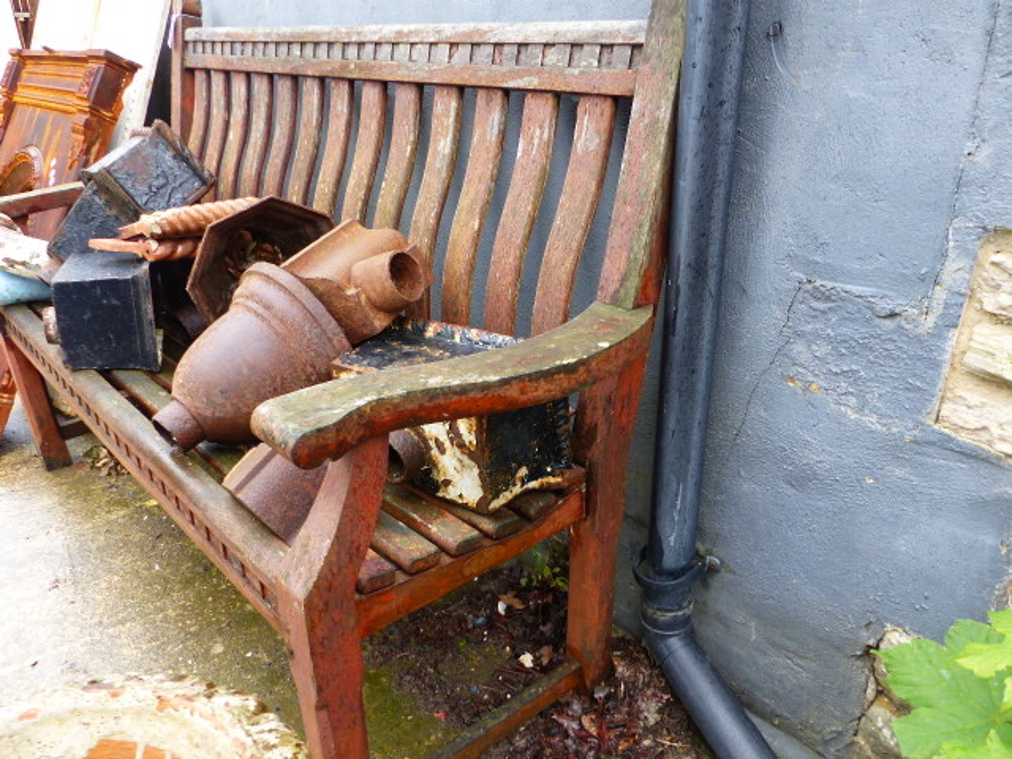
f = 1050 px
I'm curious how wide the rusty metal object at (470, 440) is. Approx. 0.33 metres.
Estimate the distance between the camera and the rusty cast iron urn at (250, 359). Approx. 1.50 metres.
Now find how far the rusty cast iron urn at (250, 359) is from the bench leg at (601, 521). Approx. 0.57 metres.
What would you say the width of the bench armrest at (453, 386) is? Approx. 0.07 metres.
